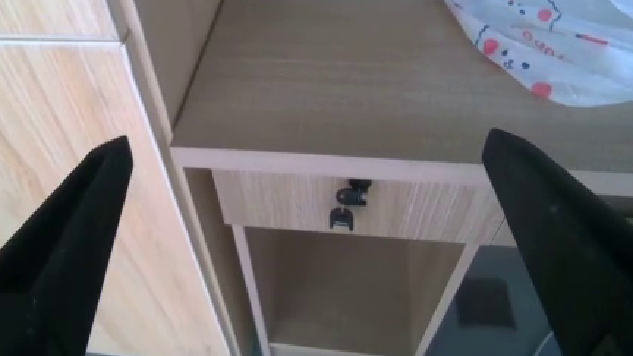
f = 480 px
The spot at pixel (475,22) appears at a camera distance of 484 millimetres.
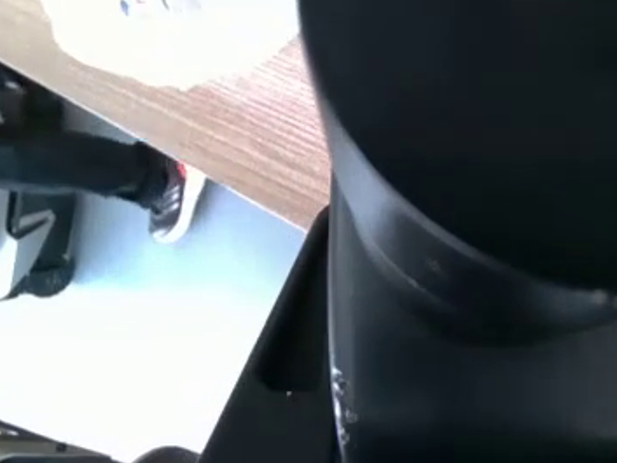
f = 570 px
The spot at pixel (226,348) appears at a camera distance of 1409 millimetres.
